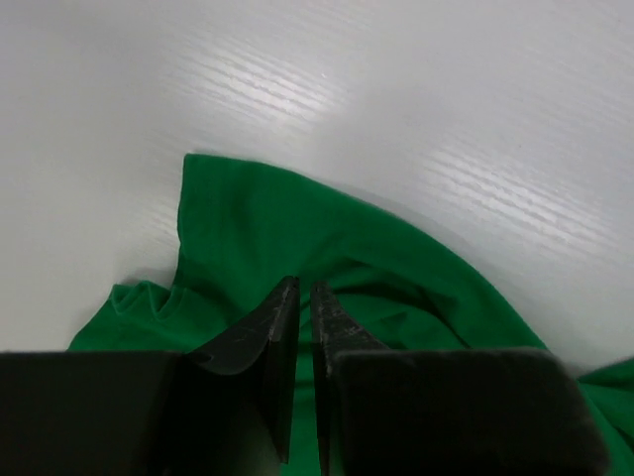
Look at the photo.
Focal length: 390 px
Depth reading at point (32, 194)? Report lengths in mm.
206 millimetres

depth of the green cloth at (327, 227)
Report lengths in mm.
193 millimetres

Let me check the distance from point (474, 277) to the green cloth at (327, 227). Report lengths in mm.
76 millimetres

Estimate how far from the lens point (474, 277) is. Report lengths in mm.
189 millimetres

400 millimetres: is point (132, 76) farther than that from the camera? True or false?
False

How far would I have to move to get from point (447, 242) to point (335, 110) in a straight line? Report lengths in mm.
86 millimetres

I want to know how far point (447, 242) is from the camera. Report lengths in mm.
198 millimetres

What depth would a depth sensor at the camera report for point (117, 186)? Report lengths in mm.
202 millimetres

